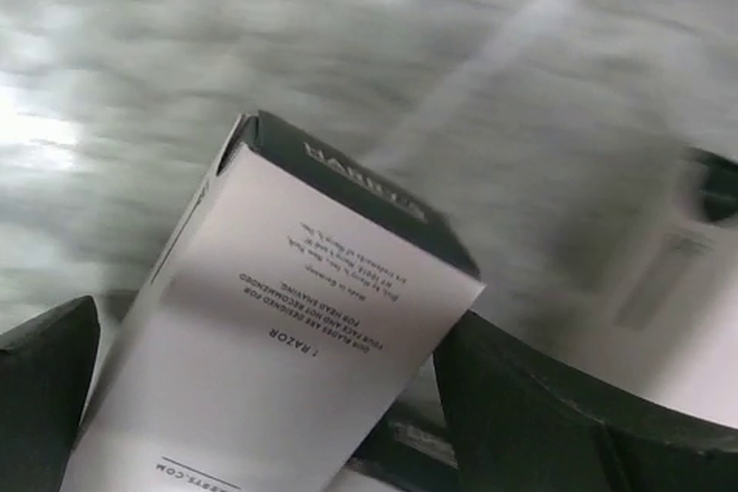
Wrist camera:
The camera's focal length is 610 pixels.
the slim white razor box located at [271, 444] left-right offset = Right by 0.3 centimetres.
